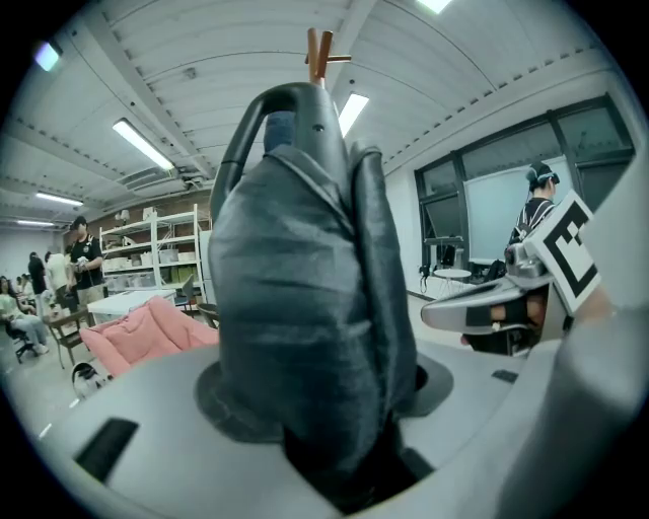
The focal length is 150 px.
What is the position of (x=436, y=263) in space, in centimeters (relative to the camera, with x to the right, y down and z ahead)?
(213.2, 9.0, 256.5)

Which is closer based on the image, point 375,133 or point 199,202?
point 375,133

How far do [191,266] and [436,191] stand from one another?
454.8 cm

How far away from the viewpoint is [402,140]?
2.032m

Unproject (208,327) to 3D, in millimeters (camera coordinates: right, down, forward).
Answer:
(-739, 441, 779)

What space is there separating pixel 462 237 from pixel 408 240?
3.247 ft

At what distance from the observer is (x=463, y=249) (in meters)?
1.916

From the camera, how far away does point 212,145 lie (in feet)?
5.518

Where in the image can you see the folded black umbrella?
[305, 305]

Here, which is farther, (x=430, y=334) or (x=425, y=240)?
(x=425, y=240)

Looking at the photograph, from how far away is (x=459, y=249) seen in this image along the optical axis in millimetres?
2054

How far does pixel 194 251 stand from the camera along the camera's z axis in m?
2.252

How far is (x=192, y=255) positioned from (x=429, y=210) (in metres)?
4.323

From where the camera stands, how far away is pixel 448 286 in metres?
1.969

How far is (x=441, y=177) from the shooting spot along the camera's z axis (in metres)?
2.207

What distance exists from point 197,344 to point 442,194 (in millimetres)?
3560

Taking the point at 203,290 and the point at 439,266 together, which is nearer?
the point at 203,290

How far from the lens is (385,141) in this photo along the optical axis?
2098mm
